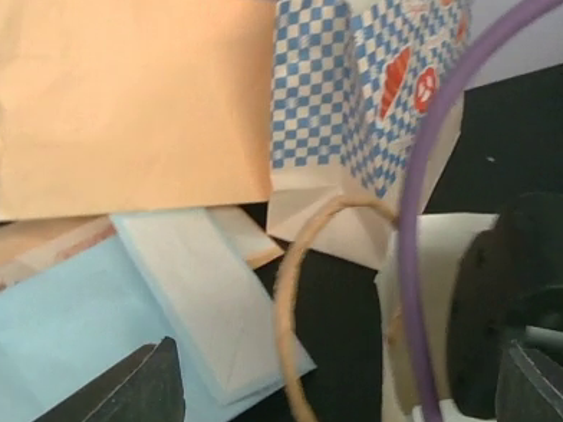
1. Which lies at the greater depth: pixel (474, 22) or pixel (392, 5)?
pixel (474, 22)
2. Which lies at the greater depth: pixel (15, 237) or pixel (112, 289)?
pixel (15, 237)
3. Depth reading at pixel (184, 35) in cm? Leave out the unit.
52.9
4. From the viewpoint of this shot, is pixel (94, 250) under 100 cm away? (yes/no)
yes
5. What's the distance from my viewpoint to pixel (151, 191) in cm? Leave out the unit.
55.5
